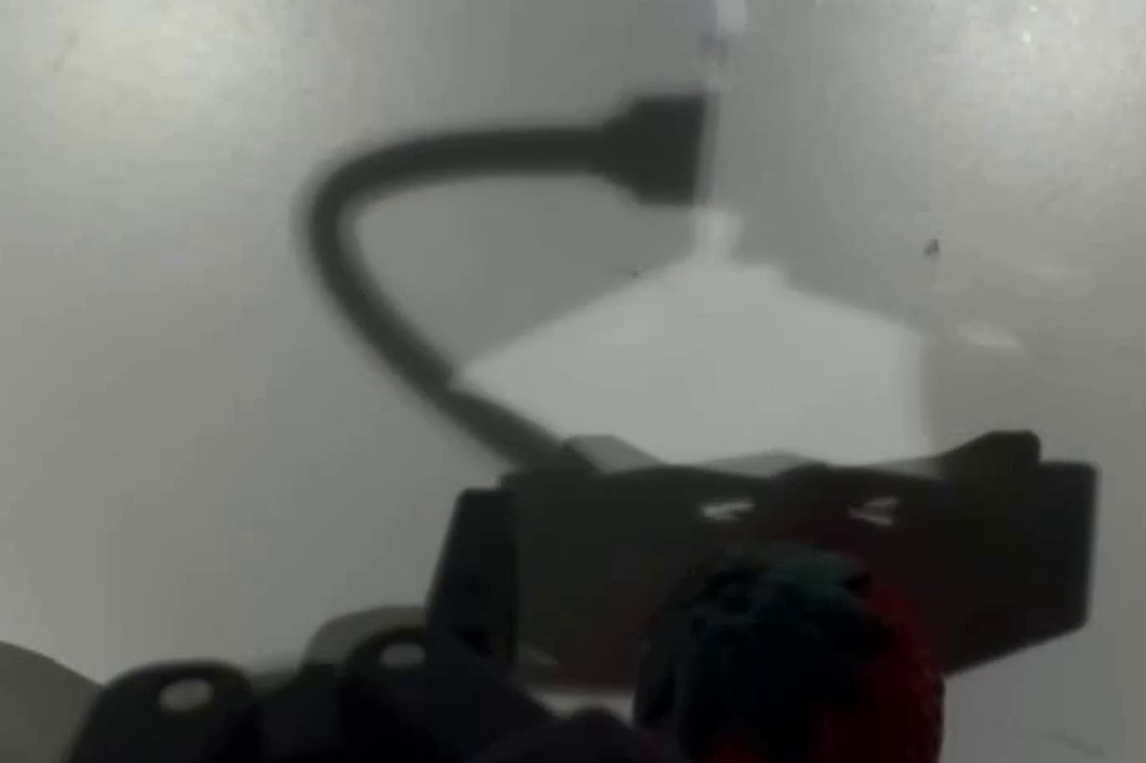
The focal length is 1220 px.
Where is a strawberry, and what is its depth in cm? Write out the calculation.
Pixel: (801, 689)
Edges: (637, 680), (941, 680)
Apparent span = 941 - 637 = 304 px
Physical span ~ 4.1 cm
Depth = focal length * physical span / apparent span = 1220 * 4.1 / 304 = 16.5 cm
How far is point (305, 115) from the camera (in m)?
0.177
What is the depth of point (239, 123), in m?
0.177
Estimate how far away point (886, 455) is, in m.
0.191
